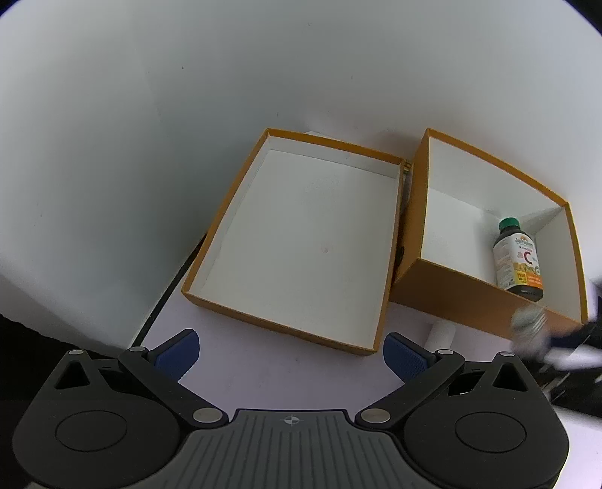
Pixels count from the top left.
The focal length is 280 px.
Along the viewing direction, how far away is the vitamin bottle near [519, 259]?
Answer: roughly 0.315 m
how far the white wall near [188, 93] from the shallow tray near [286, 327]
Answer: roughly 0.566 m
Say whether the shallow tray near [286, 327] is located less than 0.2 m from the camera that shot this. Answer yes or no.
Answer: no
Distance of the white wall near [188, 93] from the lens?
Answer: roughly 0.532 m
